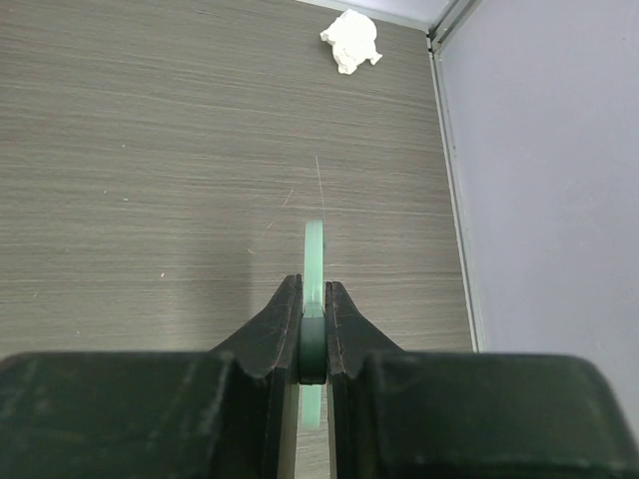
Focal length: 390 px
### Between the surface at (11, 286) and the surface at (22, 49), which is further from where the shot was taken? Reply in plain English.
As for the surface at (22, 49) and the surface at (11, 286), the farther away is the surface at (22, 49).

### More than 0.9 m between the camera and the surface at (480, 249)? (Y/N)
N

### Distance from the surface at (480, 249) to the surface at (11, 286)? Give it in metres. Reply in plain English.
The vector from the surface at (11, 286) to the surface at (480, 249) has a length of 0.544 m.

